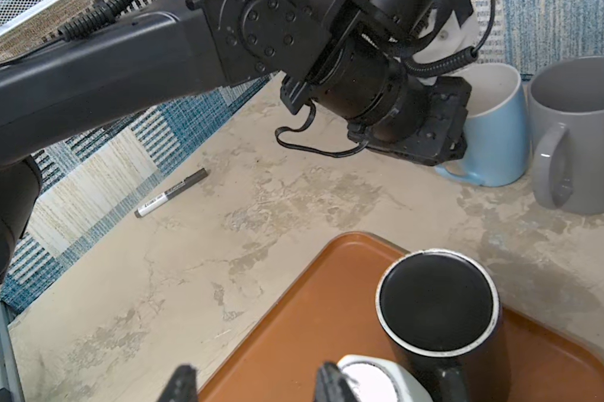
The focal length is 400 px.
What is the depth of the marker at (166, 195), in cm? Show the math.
Real size ≈ 14.6 cm
Edge pixels: (136, 215), (206, 170)
Size in the image = √((206 - 136)² + (215 - 170)²) = 83 px
Distance = focal length × real size / size in the image = 400 × 14.6 / 83 = 70.4 cm
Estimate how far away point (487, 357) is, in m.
0.26
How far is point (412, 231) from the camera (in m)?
0.45
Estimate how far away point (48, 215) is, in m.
0.75
